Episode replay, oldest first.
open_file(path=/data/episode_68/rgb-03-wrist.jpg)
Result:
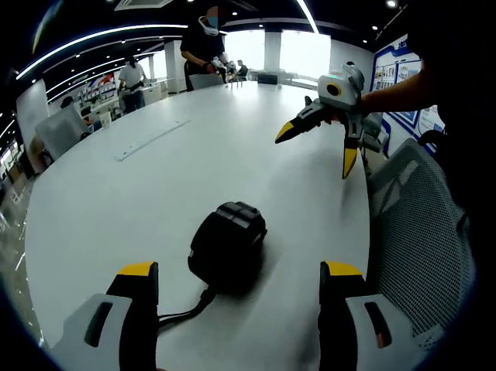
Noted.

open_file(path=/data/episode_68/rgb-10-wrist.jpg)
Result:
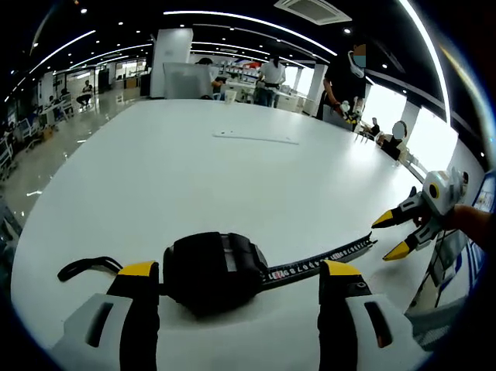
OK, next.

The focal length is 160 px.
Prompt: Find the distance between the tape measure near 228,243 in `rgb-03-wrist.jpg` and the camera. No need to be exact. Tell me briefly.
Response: The z-distance from the camera to the tape measure near 228,243 in `rgb-03-wrist.jpg` is 12cm.

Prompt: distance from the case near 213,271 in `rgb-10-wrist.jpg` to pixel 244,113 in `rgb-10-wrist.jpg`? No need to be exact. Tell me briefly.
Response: From the case near 213,271 in `rgb-10-wrist.jpg` to pixel 244,113 in `rgb-10-wrist.jpg` it is 80cm.

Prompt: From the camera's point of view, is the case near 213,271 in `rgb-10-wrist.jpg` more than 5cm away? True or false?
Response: true

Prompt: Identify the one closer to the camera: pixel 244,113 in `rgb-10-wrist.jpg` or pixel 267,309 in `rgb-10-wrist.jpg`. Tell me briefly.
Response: Looking at pixel 244,113 in `rgb-10-wrist.jpg` and pixel 267,309 in `rgb-10-wrist.jpg`, the camera sits closer to pixel 267,309 in `rgb-10-wrist.jpg`.

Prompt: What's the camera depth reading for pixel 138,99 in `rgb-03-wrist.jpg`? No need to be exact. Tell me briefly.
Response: The distance between the lens and pixel 138,99 in `rgb-03-wrist.jpg` is 189cm.

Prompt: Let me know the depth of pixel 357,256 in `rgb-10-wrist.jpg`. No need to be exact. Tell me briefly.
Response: Along the camera's viewing axis, pixel 357,256 in `rgb-10-wrist.jpg` is 21cm out.

